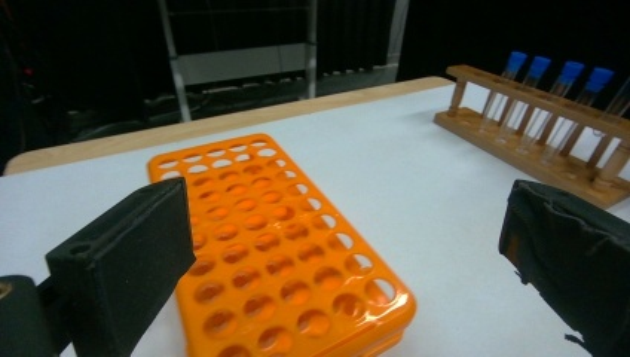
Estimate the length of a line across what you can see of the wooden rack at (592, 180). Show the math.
Real span ~ 21.3 cm
Edge pixels: (450, 106), (623, 166)
Span in the image = sqrt((623 - 450)**2 + (166 - 106)**2) = 183 px
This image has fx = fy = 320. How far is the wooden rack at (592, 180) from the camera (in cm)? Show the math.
Distance = focal length * real span / span in the image = 320 * 21.3 / 183 = 37.2 cm
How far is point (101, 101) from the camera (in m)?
1.65
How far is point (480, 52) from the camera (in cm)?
119.2
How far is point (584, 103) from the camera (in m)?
0.35
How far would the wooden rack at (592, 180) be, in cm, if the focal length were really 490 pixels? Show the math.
Distance = focal length * real span / span in the image = 490 * 21.3 / 183 = 57.0 cm
